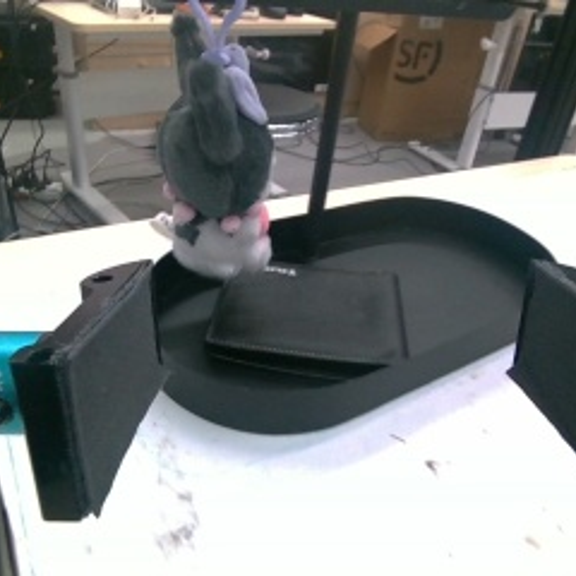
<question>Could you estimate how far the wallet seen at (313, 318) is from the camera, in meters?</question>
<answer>Roughly 0.304 meters from the viewpoint.</answer>
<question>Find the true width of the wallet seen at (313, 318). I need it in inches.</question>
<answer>Something like 4.4 inches.</answer>
